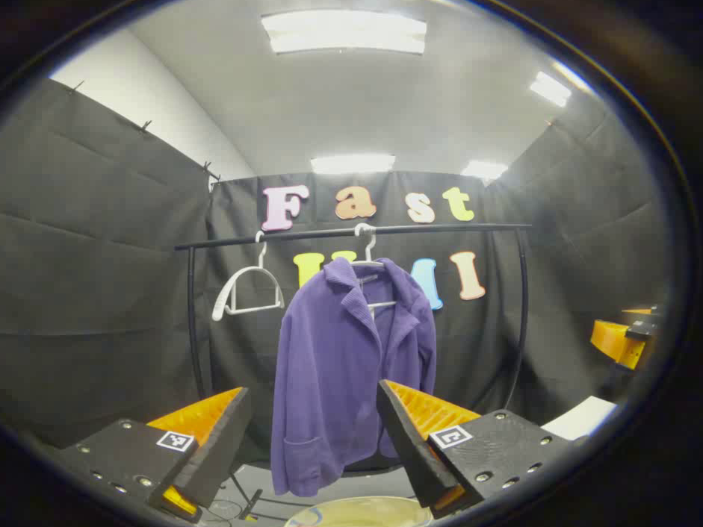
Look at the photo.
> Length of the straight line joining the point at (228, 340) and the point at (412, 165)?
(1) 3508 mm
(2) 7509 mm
1
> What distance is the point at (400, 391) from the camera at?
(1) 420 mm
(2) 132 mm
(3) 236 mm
2
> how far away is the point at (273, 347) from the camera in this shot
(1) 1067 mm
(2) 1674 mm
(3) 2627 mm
1
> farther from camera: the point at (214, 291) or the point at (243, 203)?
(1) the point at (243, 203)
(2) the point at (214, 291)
1
